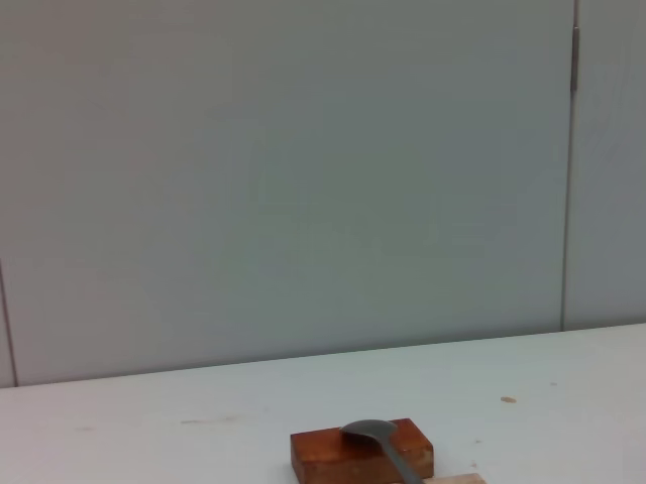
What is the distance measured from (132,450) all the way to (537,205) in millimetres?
326

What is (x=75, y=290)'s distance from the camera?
405 millimetres

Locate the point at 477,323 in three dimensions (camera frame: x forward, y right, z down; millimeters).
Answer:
(474, 124, 60)

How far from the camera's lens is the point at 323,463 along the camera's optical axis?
0.879 ft

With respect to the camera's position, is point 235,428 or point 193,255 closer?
point 235,428

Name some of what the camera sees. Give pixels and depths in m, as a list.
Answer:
- red-orange block (333, 456): 0.271 m

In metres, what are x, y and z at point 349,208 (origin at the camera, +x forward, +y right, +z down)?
(0.430, 0.024, -0.026)

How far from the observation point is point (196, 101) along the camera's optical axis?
0.393 m

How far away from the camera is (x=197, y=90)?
1.286ft

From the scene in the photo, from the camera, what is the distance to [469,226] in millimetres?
454

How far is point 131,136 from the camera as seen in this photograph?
39.1 cm

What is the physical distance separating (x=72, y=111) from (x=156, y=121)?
0.050 meters

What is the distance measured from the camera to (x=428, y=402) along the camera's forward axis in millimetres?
362

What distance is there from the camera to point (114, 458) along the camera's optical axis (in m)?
0.313

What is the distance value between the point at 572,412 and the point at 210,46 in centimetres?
30.4

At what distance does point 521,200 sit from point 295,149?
175mm

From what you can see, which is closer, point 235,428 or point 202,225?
point 235,428
